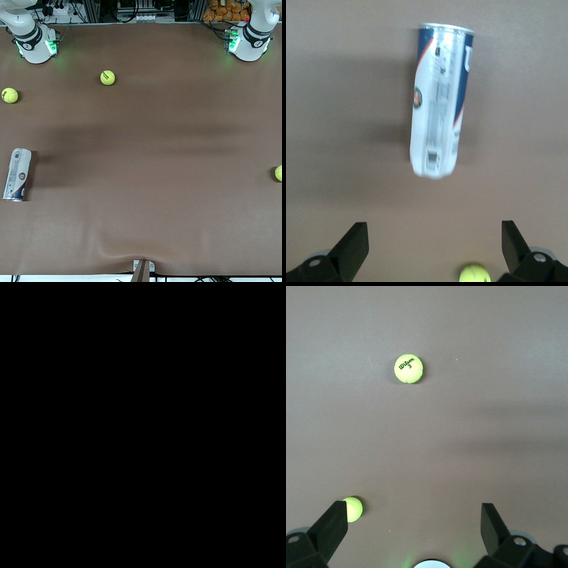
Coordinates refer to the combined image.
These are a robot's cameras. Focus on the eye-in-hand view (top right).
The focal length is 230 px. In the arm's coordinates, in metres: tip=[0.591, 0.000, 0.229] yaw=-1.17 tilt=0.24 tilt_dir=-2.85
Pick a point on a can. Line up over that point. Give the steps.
Can: at (438, 100)
Going straight down, the gripper lands at: (443, 142)
Offset right in the image ~ -0.007 m
Offset up in the image ~ 0.061 m
Image right, in the arm's axes = (cos(yaw), sin(yaw)) = (cos(-1.17), sin(-1.17)) = (0.390, -0.921)
Image up, in the arm's axes = (-sin(yaw), cos(yaw)) = (0.921, 0.390)
Move = offset right * image right + offset up * image up = -0.007 * (0.390, -0.921) + 0.061 * (0.921, 0.390) = (0.053, 0.030) m
Target = tip + move = (0.591, 0.000) + (0.053, 0.030) = (0.644, 0.030) m
Distance to move = sqrt(0.053**2 + 0.030**2) = 0.061 m
Lined up already (within 0.02 m)? 0.061 >= 0.02, so no
